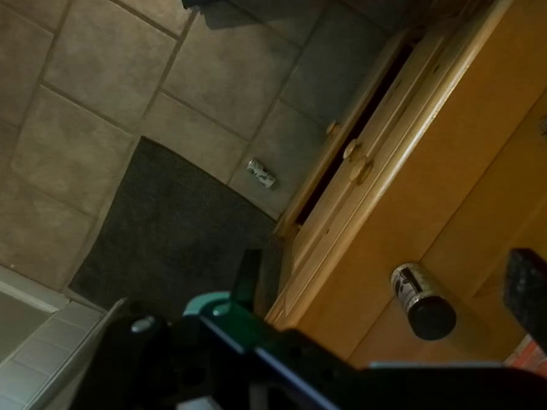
What depth would a depth sensor at the camera report for the point at (387, 176)?
=> 48 centimetres
closest to cam between the point at (525, 317) and the point at (303, 280)?
=> The point at (525, 317)
How far is the point at (286, 38) from me, looking through this camera?
=> 127 centimetres
How far into the scene is the point at (400, 336), counting from the camera?
=> 54 centimetres
I'd like the distance from the camera to the point at (387, 211).
=> 49 centimetres
